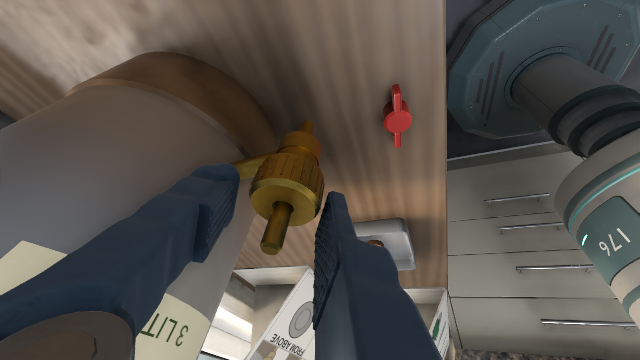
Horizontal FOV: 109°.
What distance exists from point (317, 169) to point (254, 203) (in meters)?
0.04

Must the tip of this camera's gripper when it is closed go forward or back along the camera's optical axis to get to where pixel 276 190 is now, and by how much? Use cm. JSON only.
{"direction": "back", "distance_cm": 3.2}

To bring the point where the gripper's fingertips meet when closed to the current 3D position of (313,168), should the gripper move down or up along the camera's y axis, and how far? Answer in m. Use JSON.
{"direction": "up", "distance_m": 0.027}

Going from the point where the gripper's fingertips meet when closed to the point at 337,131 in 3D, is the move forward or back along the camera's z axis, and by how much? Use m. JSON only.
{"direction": "forward", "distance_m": 0.084}

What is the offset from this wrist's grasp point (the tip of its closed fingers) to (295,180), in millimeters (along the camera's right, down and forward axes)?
(-12, -20, -33)

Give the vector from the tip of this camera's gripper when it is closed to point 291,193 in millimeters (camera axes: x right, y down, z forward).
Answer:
(-14, -14, -32)

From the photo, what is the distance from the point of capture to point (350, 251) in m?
0.08

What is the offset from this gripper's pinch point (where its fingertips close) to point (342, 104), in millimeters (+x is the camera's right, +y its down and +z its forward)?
(20, -88, 64)

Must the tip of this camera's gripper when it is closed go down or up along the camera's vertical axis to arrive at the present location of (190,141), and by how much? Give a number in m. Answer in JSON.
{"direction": "up", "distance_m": 0.045}

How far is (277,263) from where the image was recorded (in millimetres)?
466

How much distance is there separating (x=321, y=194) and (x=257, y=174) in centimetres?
3.5

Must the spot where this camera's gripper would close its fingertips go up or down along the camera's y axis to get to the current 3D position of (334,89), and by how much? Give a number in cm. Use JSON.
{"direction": "up", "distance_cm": 9.8}

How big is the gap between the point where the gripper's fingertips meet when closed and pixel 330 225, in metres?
0.04

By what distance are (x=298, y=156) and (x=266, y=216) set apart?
0.04 meters

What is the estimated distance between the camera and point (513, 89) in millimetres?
762

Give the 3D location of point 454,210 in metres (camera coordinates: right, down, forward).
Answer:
(0.563, 0.128, 0.965)

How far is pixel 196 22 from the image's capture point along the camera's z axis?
0.575ft

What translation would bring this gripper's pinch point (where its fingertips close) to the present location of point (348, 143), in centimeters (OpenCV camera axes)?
(2.9, -5.8, 9.3)

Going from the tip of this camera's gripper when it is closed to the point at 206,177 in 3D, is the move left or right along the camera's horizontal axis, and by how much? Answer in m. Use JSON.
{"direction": "left", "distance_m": 0.055}

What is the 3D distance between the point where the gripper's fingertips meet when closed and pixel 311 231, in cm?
22.9
